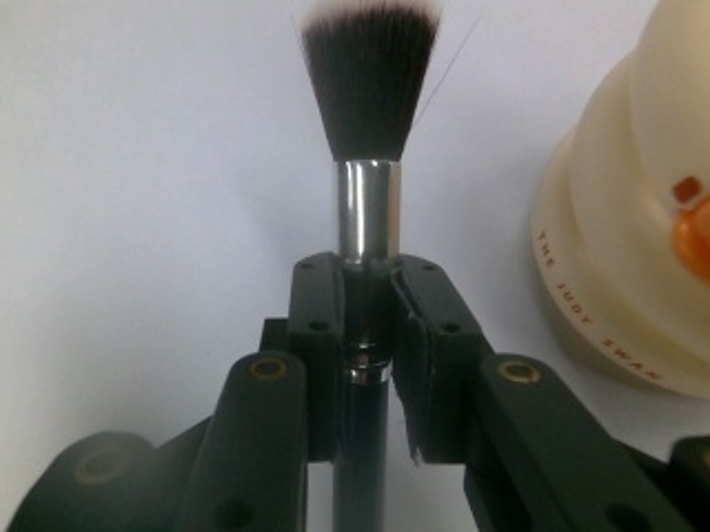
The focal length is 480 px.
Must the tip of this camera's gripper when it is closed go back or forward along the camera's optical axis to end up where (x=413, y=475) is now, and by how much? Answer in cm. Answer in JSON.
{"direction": "forward", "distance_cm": 4.1}

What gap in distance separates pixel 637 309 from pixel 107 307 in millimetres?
171

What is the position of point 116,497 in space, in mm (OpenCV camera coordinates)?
(-25, 25, 49)

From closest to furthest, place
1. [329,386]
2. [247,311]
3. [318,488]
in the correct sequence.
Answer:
[329,386]
[318,488]
[247,311]

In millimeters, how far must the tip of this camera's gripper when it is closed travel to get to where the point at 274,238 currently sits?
76

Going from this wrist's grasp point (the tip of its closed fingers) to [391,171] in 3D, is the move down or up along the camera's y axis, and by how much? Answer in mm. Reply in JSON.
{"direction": "up", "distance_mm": 23}

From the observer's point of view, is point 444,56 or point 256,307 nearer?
point 256,307

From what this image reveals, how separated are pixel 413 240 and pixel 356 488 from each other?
0.334 ft

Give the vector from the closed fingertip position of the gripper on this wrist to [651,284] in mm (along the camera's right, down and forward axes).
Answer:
(69, -2, 6)

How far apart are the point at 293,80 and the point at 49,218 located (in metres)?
0.114

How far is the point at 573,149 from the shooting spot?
0.456 feet

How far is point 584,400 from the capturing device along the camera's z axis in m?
0.161

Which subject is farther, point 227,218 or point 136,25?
point 136,25

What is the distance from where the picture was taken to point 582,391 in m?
0.161

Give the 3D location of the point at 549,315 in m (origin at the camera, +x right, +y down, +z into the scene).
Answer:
(0.066, 0.017, 0.169)

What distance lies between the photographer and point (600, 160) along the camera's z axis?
123mm

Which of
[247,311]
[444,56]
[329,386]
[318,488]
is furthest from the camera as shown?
[444,56]

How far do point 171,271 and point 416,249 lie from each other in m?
0.091

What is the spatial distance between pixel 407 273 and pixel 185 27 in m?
0.187

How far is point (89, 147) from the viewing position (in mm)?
194

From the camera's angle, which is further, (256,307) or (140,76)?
(140,76)

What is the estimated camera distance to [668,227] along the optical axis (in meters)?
0.105

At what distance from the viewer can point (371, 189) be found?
0.275 feet

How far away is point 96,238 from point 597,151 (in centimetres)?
17.2

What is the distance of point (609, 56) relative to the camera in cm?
20.0

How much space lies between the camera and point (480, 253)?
176mm

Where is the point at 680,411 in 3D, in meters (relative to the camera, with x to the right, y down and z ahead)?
(0.102, 0.046, 0.159)
